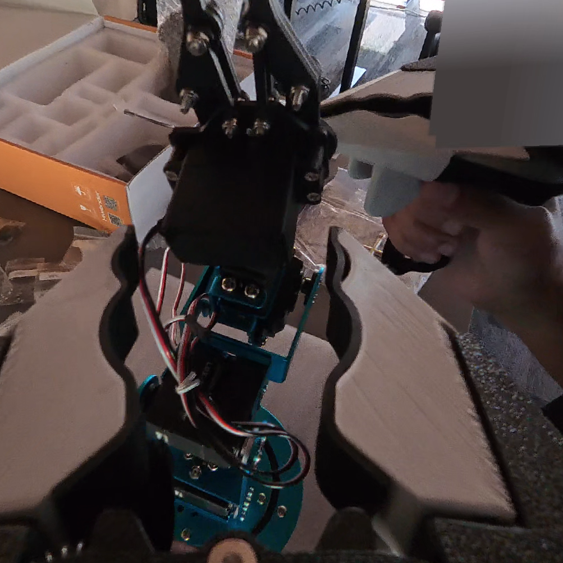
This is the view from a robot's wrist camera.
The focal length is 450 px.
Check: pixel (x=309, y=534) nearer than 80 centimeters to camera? Yes
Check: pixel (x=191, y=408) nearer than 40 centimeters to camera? Yes
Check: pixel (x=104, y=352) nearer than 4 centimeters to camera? No
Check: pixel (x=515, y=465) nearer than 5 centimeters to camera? No
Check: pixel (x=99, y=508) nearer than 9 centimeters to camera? Yes
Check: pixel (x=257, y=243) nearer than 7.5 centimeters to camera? No
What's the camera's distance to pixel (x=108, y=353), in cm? About 8.4 centimeters
